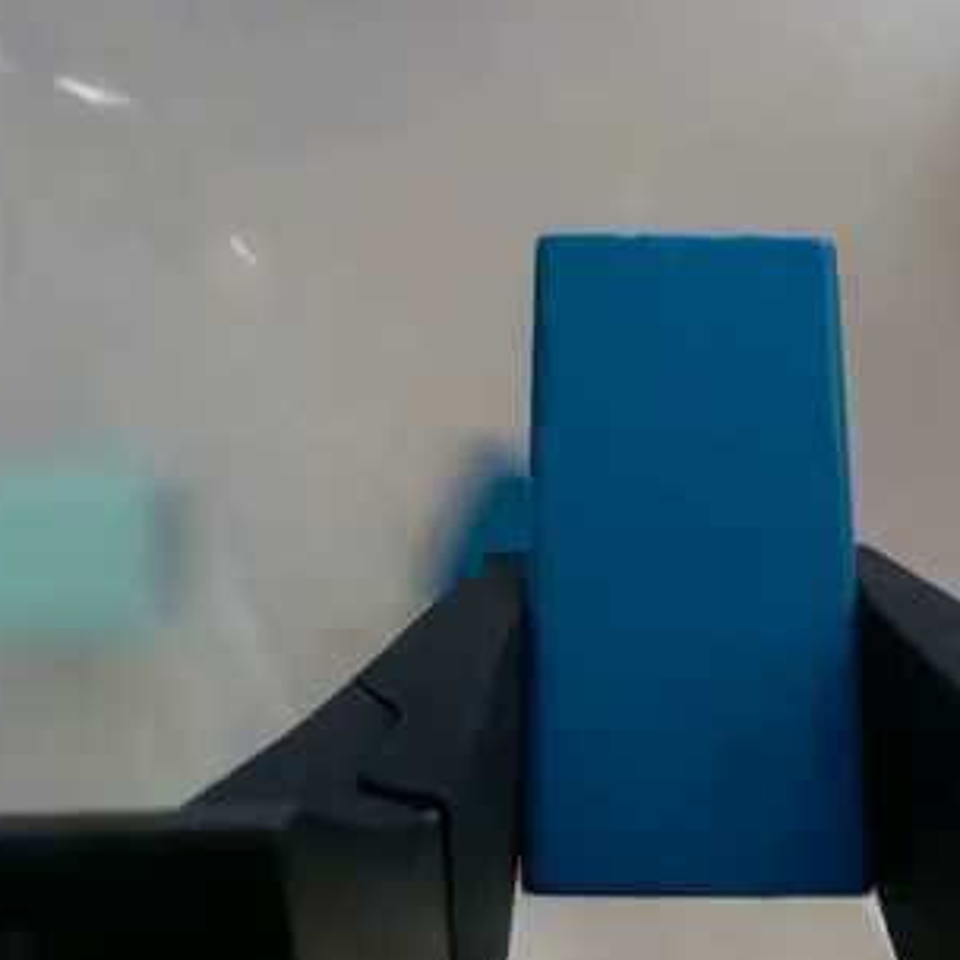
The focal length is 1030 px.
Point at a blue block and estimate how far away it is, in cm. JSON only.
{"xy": [686, 554], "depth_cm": 9.0}
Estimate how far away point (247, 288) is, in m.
0.205
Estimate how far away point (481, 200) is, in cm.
21.0
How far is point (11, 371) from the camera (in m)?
0.199
